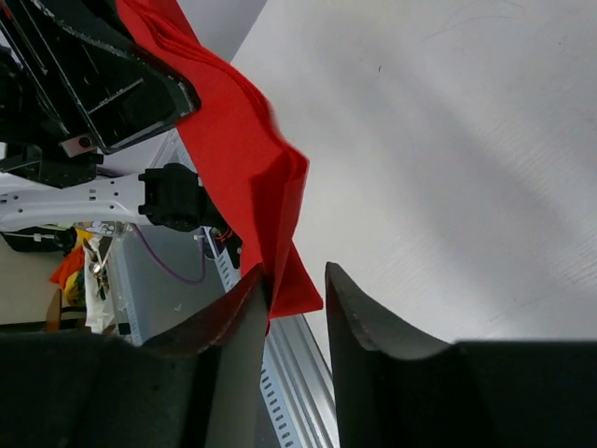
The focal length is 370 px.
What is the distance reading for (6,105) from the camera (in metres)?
0.261

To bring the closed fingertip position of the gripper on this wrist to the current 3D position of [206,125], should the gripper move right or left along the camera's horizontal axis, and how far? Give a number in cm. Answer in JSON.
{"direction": "left", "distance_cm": 4.1}

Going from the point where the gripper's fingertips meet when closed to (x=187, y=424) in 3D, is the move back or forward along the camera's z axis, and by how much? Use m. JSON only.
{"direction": "back", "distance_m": 0.097}

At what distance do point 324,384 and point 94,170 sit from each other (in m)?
0.348

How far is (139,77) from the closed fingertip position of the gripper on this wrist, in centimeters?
12.4

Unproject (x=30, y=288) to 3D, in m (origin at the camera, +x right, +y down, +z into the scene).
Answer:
(-1.797, 0.399, 2.402)

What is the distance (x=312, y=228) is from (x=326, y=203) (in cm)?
3.9

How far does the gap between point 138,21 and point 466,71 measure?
0.320 meters

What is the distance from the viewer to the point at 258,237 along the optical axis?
0.152 metres

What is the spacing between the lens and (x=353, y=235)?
43.8cm

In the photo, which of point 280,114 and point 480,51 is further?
point 280,114

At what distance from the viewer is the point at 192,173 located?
529 mm

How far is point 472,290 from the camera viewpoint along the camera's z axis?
33.8cm

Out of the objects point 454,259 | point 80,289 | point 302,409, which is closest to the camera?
point 454,259

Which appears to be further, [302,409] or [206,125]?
[302,409]

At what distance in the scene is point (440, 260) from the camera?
36.1 cm

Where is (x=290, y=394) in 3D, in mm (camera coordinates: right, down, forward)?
(-12, 218, 479)

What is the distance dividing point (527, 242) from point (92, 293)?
1.267 m

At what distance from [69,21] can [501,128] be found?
338mm

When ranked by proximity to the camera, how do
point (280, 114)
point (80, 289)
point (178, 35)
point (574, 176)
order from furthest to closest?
point (80, 289) > point (280, 114) > point (574, 176) > point (178, 35)

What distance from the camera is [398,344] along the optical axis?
7.0 centimetres

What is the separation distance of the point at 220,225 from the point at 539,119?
1.430 ft

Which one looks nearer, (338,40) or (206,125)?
(206,125)

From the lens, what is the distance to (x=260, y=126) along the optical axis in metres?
0.138

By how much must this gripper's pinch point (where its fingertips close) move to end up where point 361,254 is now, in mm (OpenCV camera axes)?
(74, 12, 277)

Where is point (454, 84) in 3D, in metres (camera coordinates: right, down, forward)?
(0.158, -0.147, 0.369)

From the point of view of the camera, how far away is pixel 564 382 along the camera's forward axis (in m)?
0.031
